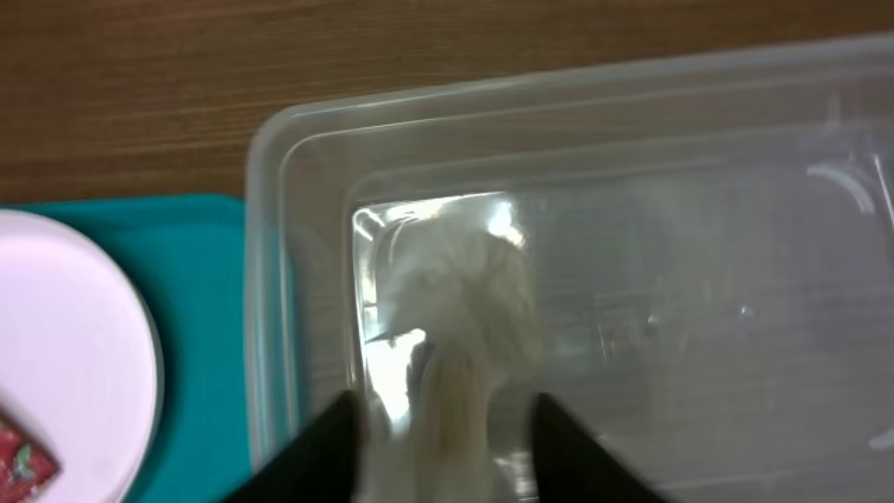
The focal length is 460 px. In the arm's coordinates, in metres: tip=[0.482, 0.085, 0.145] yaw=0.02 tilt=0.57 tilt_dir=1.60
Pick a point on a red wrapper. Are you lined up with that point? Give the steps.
Red wrapper: at (30, 467)
Going straight down, the gripper lands at: (445, 354)
Gap right in the picture ≈ -0.205 m
Gap up in the picture ≈ -0.057 m
Picture right, in the arm's axes = (cos(yaw), sin(yaw)) = (cos(0.02), sin(0.02)) = (1.000, 0.020)
Picture up, in the arm's axes = (-sin(yaw), cos(yaw)) = (-0.020, 1.000)
Move = gap right · picture right + gap up · picture up = -0.205 · (1.000, 0.020) + (-0.057) · (-0.020, 1.000) = (-0.204, -0.061) m
Goal = tip + move = (0.482, 0.085) + (-0.204, -0.061) = (0.278, 0.024) m
Length of the move = √((-0.204)² + (-0.061)²) = 0.213 m
Lined up (within 0.02 m)? 0.213 ≥ 0.02, so no
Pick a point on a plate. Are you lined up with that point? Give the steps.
Plate: at (78, 341)
Going straight down, the gripper lands at: (445, 354)
Gap right in the picture ≈ -0.191 m
Gap up in the picture ≈ 0.005 m
Picture right, in the arm's axes = (cos(yaw), sin(yaw)) = (cos(0.02), sin(0.02)) = (1.000, 0.020)
Picture up, in the arm's axes = (-sin(yaw), cos(yaw)) = (-0.020, 1.000)
Move = gap right · picture right + gap up · picture up = -0.191 · (1.000, 0.020) + 0.005 · (-0.020, 1.000) = (-0.191, 0.001) m
Goal = tip + move = (0.482, 0.085) + (-0.191, 0.001) = (0.291, 0.086) m
Length of the move = √((-0.191)² + 0.001²) = 0.191 m
Lined up (within 0.02 m)? 0.191 ≥ 0.02, so no
